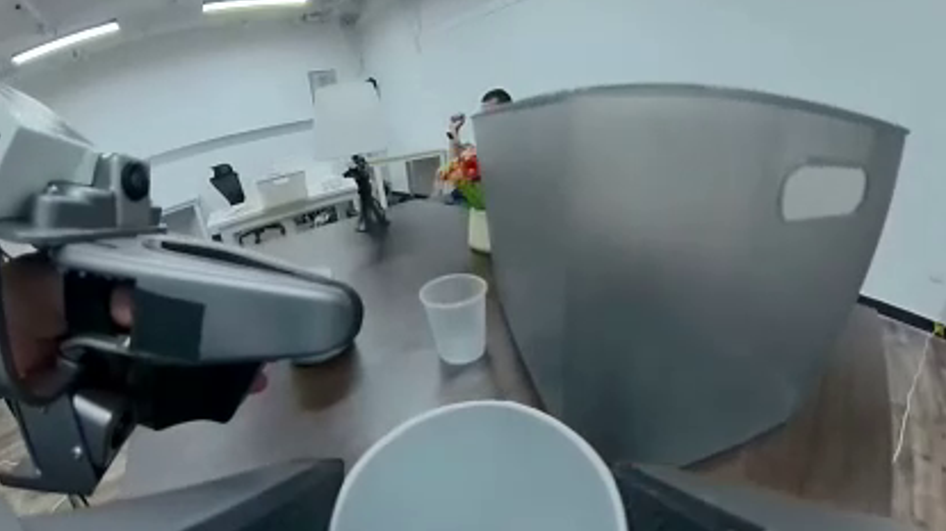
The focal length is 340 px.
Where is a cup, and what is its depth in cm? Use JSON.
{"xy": [470, 333], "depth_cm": 33.6}
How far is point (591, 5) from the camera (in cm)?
211.7
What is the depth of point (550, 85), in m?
2.696
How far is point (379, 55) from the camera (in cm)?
434.7
